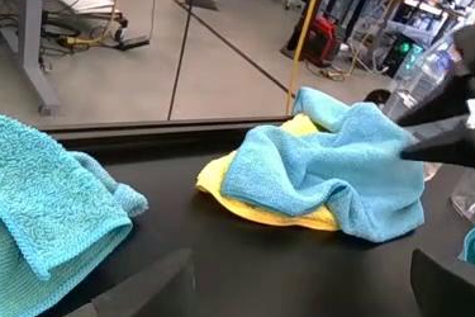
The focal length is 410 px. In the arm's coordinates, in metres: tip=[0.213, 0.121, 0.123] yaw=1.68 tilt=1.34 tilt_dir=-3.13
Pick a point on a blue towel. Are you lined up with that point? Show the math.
Blue towel: at (338, 169)
Spot straight below the gripper: below the picture
Offset right in the picture ≈ 0.099 m
Offset up in the picture ≈ 0.254 m
Picture right, in the arm's axes = (cos(yaw), sin(yaw)) = (cos(1.68), sin(1.68)) = (-0.109, 0.994)
Picture up, in the arm's axes = (-sin(yaw), cos(yaw)) = (-0.994, -0.109)
Move = offset right × picture right + offset up × picture up = 0.099 × (-0.109, 0.994) + 0.254 × (-0.994, -0.109) = (-0.263, 0.071) m
New position = tip + move = (0.213, 0.121) + (-0.263, 0.071) = (-0.050, 0.192) m
Distance to move = √((-0.263)² + 0.071²) = 0.272 m
Lined up (within 0.02 m)? 0.272 ≥ 0.02, so no
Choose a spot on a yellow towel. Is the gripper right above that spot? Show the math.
Yellow towel: at (318, 221)
Spot straight below the gripper: below the picture
Offset right in the picture ≈ 0.092 m
Offset up in the picture ≈ 0.213 m
Picture right, in the arm's axes = (cos(yaw), sin(yaw)) = (cos(1.68), sin(1.68)) = (-0.109, 0.994)
Picture up, in the arm's axes = (-sin(yaw), cos(yaw)) = (-0.994, -0.109)
Move = offset right × picture right + offset up × picture up = 0.092 × (-0.109, 0.994) + 0.213 × (-0.994, -0.109) = (-0.222, 0.068) m
New position = tip + move = (0.213, 0.121) + (-0.222, 0.068) = (-0.009, 0.189) m
Distance to move = √((-0.222)² + 0.068²) = 0.232 m
Lined up (within 0.02 m)? 0.232 ≥ 0.02, so no
